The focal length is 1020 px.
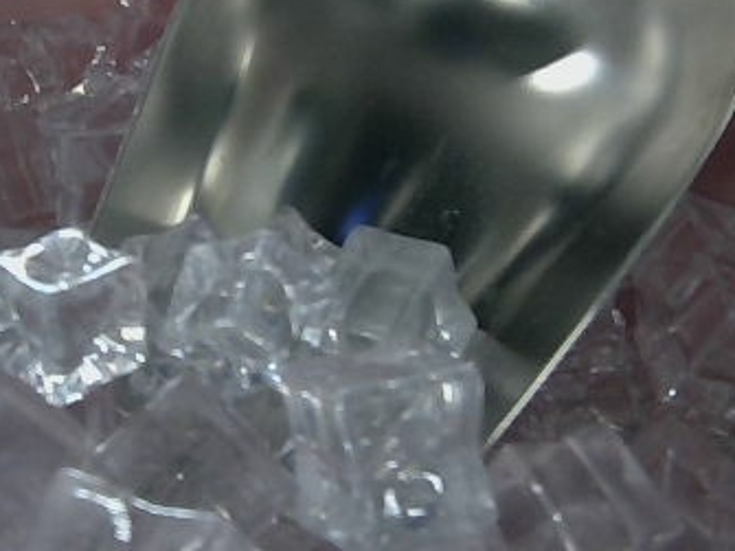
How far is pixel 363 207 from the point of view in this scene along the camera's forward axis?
0.194 meters

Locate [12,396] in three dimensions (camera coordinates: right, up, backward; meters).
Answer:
(-0.043, -0.015, -0.121)

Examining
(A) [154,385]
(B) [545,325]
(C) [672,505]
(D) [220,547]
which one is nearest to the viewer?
(D) [220,547]

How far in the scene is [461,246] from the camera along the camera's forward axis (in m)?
0.193

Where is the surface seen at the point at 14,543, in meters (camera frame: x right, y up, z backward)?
(-0.041, -0.031, -0.117)

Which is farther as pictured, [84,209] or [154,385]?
[84,209]

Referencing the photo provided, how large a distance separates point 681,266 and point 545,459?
2.22 inches

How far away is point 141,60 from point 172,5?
16 millimetres

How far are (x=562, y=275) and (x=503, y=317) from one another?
0.52 inches

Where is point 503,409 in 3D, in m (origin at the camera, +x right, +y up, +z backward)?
(0.023, -0.023, -0.182)

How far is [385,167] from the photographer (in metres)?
0.195

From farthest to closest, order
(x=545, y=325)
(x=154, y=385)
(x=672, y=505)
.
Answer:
(x=545, y=325)
(x=672, y=505)
(x=154, y=385)

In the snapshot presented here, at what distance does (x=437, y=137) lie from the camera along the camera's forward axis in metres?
0.195

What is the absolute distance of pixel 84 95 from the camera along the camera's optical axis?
0.701 feet

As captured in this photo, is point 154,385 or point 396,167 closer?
point 154,385

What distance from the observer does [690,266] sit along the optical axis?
0.660ft

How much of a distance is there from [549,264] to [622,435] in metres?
0.033

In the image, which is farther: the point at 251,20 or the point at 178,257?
the point at 251,20

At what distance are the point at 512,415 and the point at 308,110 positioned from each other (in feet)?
0.226

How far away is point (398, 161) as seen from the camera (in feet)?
0.639

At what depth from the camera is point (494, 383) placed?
0.604 feet

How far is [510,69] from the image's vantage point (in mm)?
196

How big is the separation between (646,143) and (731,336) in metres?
0.038
